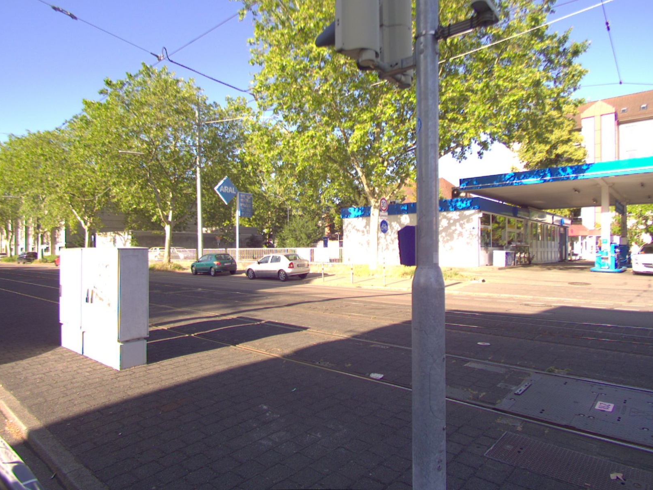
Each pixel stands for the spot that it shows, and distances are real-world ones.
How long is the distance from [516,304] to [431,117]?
10.5 meters

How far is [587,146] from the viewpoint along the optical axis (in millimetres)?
50853

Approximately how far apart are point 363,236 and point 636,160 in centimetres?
1503

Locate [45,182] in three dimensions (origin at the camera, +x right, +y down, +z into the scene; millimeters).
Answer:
(-29307, -6333, 41816)

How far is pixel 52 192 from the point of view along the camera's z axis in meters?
43.5

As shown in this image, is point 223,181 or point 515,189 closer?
point 515,189

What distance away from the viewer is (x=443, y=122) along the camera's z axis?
6.33 ft

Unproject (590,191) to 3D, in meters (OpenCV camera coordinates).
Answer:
(15.55, -3.08, 24.28)

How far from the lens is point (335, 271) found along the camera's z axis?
79.7 ft

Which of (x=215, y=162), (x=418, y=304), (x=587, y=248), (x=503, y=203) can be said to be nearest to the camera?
(x=418, y=304)

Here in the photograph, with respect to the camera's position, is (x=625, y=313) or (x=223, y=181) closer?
(x=625, y=313)

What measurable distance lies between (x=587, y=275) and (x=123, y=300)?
20.3 m

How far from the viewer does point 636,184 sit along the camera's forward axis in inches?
861

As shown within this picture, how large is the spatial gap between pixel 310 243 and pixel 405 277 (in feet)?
43.6

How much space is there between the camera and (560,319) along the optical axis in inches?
309

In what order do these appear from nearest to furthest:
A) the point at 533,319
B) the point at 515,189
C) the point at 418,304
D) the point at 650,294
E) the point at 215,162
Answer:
the point at 533,319 < the point at 418,304 < the point at 650,294 < the point at 515,189 < the point at 215,162

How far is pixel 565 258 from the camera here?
38618 millimetres

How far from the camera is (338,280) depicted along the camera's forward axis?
20.7m

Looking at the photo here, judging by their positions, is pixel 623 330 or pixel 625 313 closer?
pixel 623 330

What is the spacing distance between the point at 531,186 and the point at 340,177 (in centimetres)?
1079

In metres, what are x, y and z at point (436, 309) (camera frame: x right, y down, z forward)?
(2.53, 1.43, 9.36)

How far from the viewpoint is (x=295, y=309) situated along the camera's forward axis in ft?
30.8

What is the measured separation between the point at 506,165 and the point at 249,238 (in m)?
39.6
